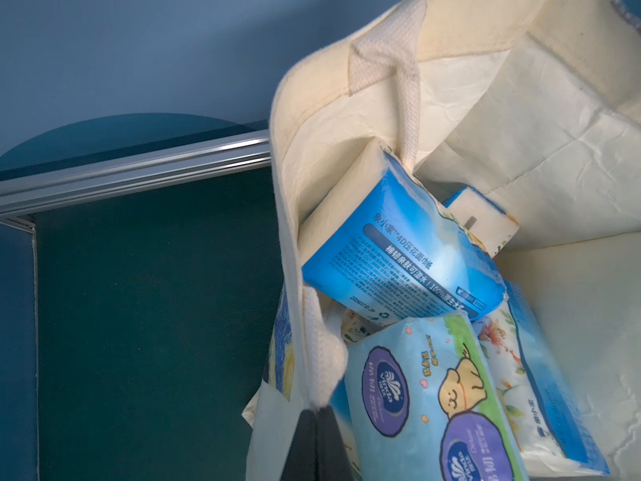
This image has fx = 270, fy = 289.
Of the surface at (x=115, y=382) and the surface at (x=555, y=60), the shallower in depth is the surface at (x=555, y=60).
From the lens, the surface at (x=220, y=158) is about 362 millimetres away.
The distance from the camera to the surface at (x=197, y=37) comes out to 258 millimetres.
